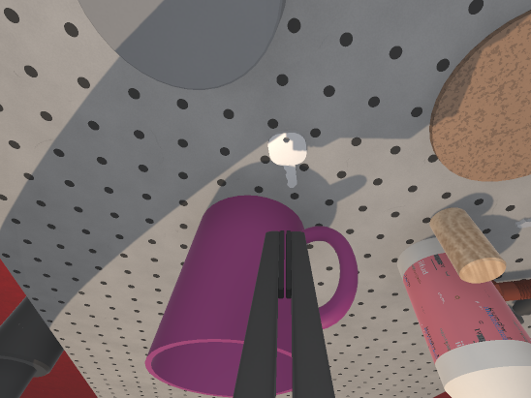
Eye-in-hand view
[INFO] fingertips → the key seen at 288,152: 2 in
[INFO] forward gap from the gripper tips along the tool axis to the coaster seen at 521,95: 2 in
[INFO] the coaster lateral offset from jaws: 5 in right
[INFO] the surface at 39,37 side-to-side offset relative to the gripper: 5 in left
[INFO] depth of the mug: 5 in
